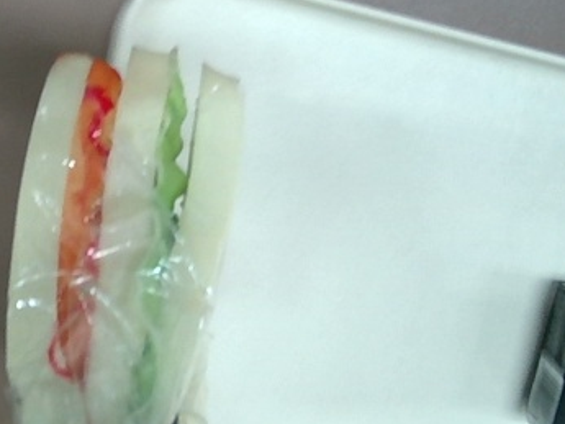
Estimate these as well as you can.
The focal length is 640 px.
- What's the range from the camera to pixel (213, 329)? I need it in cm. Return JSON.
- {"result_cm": 31.0}
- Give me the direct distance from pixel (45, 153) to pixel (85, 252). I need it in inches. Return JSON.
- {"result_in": 1.1}
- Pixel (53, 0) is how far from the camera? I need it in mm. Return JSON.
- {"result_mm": 258}
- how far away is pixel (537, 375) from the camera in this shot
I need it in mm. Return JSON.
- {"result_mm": 330}
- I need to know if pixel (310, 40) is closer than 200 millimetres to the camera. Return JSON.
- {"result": false}
